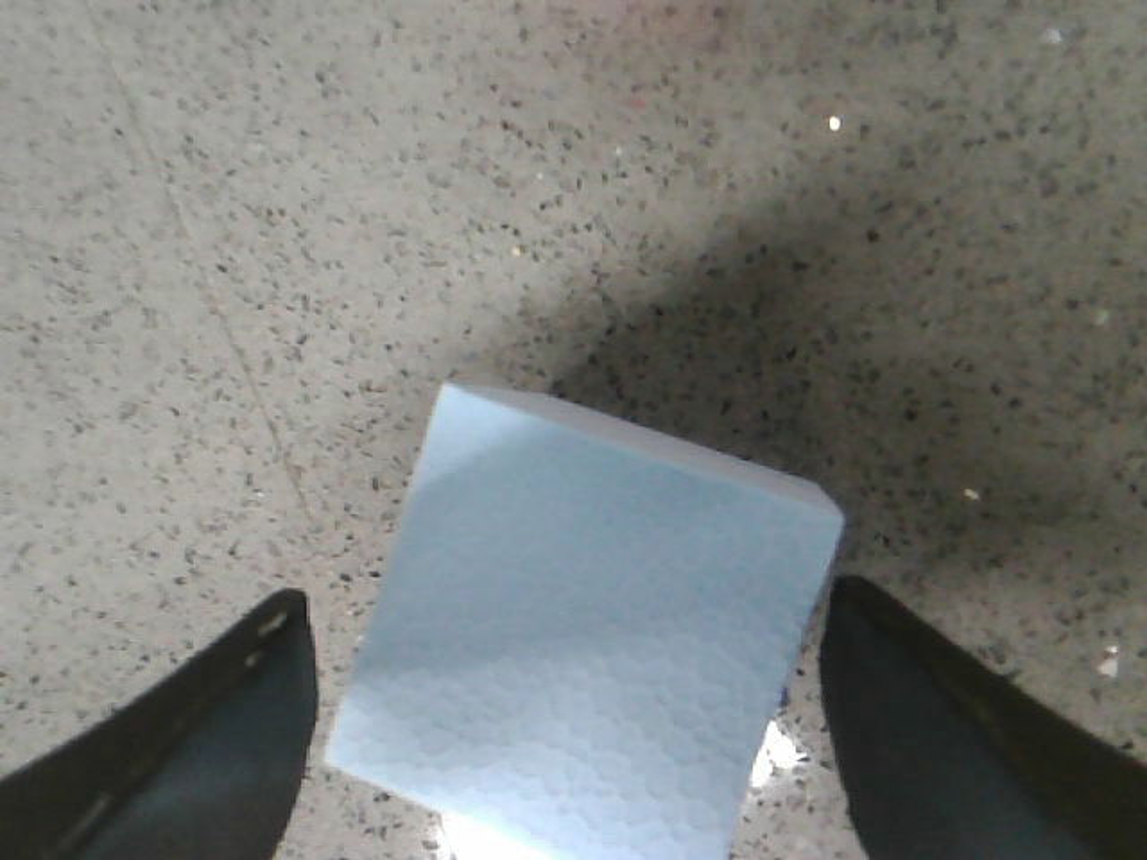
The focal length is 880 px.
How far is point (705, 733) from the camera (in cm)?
12.0
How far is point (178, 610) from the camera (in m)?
0.207
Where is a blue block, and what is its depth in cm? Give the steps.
Position in the image: (603, 581)
Edges: (386, 575), (776, 703)
Size in pixels = √((776 − 386)² + (703 − 575)²) = 410 px
Actual size ≈ 5.8 cm
Depth = focal length × actual size / size in pixels = 880 × 5.8 / 410 = 12.4 cm
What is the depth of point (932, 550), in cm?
17.1
